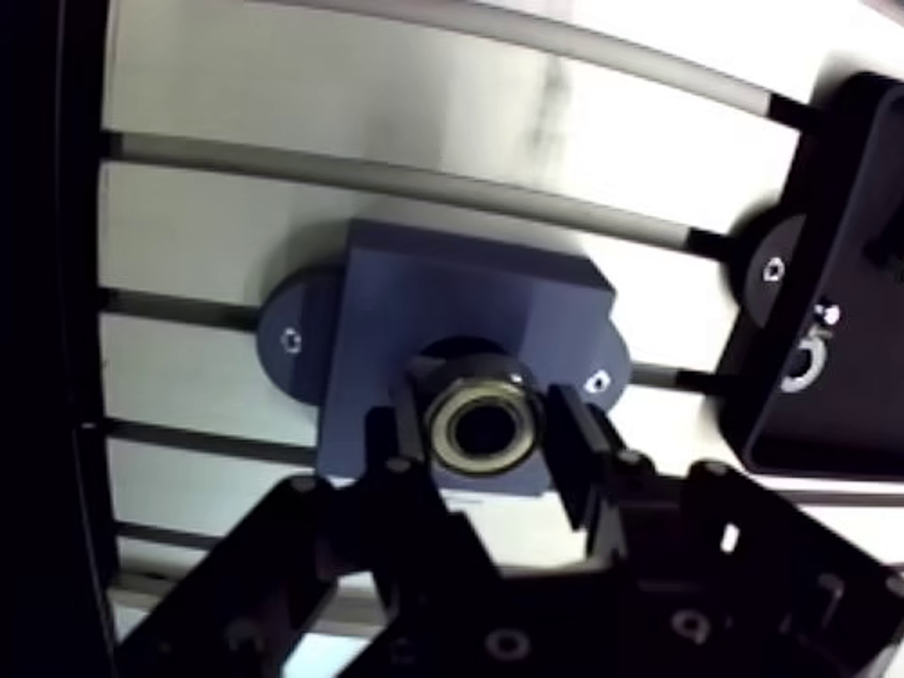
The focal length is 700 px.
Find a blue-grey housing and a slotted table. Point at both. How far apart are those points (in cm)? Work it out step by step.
Blue-grey housing: at (414, 316), depth ~ 18.6 cm
Slotted table: at (378, 128), depth ~ 18.4 cm
Difference across the image ~ 5.3 cm
Depth difference = 18.6 - 18.4 = 0.2 cm
Distance = sqrt(difference across the image**2 + depth difference**2) = sqrt(5.3**2 + 0.2**2) = 5.3 cm
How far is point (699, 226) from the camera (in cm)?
19.8
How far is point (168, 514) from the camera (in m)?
0.252
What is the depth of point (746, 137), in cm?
18.3
